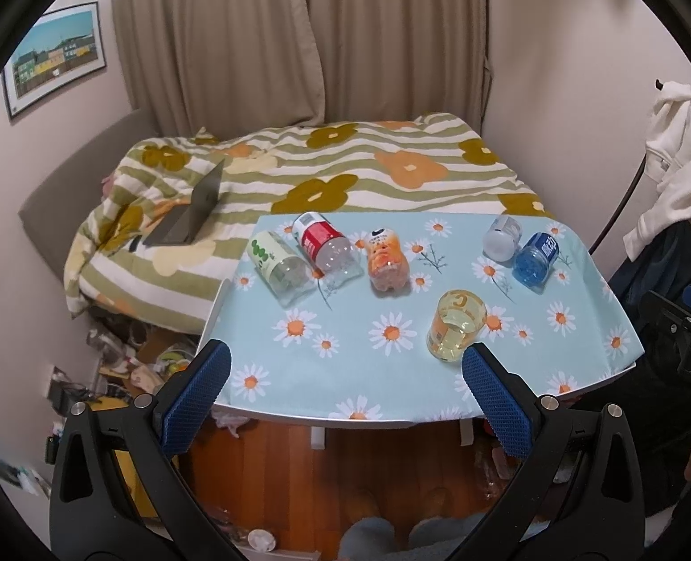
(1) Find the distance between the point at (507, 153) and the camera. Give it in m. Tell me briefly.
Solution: Relative to the camera, the point at (507, 153) sits at a depth of 1.131 m.
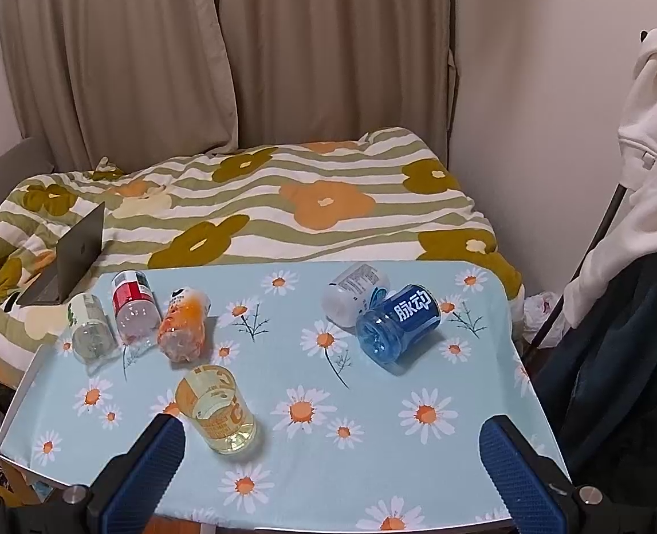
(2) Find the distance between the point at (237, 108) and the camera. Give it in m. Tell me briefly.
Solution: Relative to the camera, the point at (237, 108) sits at a depth of 1.437 m.
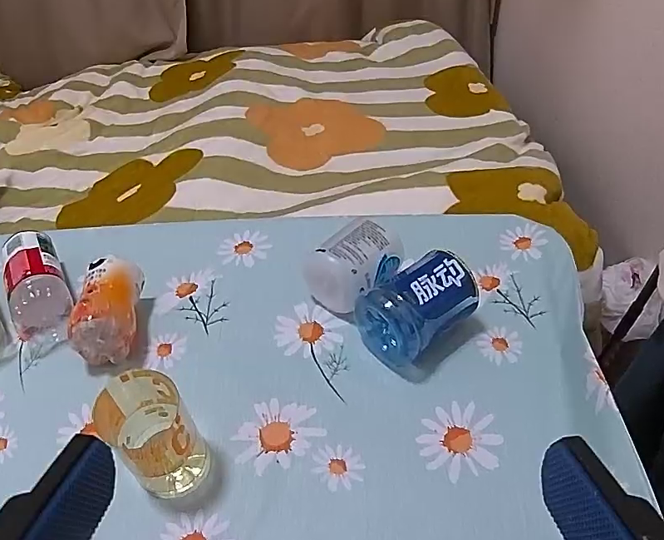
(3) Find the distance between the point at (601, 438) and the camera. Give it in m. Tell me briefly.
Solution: Relative to the camera, the point at (601, 438) sits at a depth of 0.302 m.
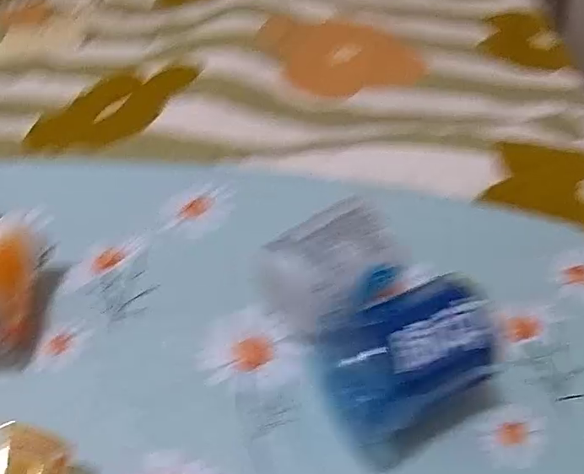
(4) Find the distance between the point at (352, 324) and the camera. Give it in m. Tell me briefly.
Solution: Relative to the camera, the point at (352, 324) sits at a depth of 0.252 m.
